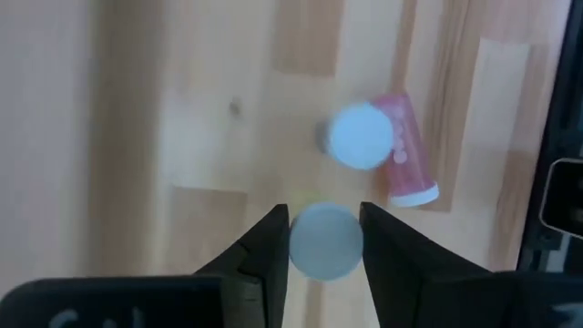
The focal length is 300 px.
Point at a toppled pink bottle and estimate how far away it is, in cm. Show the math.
Location: (414, 191)
Endpoints: (396, 96), (415, 205)
Span in pixels = √((415 - 396)² + (205 - 96)²) = 111 px
True span ≈ 6.2 cm
Distance from the camera = focal length × true span / span in pixels = 300 × 6.2 / 111 = 16.8 cm
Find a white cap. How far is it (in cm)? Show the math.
Location: (361, 127)
Endpoints: (327, 136), (393, 136)
Span in pixels = 393 - 327 = 66 px
True span ≈ 2.7 cm
Distance from the camera = focal length × true span / span in pixels = 300 × 2.7 / 66 = 12.3 cm
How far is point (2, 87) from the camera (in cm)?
16.2
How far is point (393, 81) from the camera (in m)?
0.18
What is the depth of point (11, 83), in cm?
16.3
